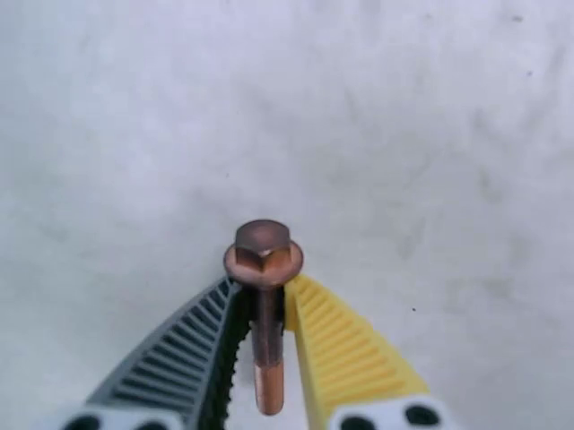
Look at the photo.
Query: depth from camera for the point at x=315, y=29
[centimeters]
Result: about 12.1 centimeters
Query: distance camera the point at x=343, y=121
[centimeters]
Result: about 12.6 centimeters
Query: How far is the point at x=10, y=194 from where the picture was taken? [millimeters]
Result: about 141 millimeters
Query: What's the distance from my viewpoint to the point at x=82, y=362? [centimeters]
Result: about 15.5 centimeters
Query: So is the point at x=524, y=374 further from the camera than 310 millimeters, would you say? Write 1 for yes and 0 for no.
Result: 0
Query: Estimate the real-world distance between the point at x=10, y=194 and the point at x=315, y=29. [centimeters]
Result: about 11.7 centimeters
